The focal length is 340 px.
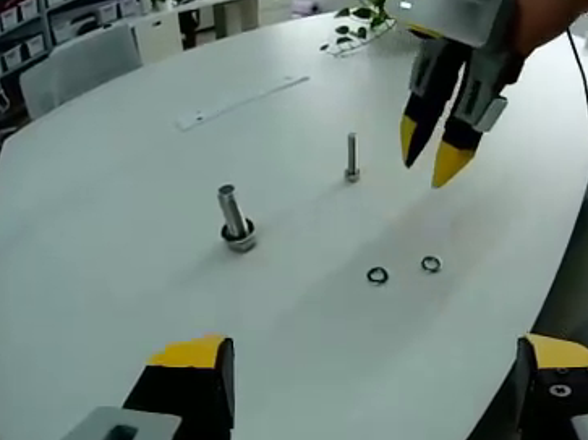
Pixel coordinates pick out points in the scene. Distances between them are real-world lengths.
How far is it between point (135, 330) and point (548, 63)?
3.791 feet

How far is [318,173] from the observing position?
42.0 cm

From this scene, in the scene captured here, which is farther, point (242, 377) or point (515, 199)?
point (515, 199)

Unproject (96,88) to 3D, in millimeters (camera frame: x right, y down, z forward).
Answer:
(-654, -391, 908)

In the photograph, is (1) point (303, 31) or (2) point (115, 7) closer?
(1) point (303, 31)

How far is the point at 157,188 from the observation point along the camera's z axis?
1.445ft

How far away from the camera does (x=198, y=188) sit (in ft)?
1.40

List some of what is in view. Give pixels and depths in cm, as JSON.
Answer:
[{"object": "small upright bolt", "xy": [353, 164], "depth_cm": 38.8}, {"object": "large upright bolt", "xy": [235, 215], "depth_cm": 31.8}]

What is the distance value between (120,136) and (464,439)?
674 mm

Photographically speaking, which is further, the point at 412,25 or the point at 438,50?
the point at 438,50

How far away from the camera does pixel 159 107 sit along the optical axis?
2.176 feet

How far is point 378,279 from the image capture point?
0.966 feet

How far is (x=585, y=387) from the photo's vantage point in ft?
0.19

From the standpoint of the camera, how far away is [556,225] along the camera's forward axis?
0.987 ft

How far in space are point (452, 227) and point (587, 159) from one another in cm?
30.7

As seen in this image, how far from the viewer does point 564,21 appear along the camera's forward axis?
0.16 m

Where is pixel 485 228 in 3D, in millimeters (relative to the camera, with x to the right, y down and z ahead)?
(196, 12, 316)

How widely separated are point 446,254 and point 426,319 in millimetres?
76
